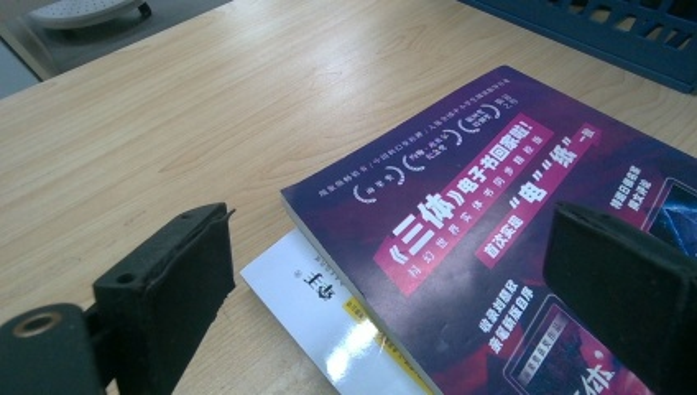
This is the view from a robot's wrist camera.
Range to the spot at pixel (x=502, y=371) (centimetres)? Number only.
12.8
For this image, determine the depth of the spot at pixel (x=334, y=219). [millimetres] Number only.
168
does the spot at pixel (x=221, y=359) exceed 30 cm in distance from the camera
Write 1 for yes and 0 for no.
0
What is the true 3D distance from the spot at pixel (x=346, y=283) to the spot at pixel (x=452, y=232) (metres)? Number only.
0.054
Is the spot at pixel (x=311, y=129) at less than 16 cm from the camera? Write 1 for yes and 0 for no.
0
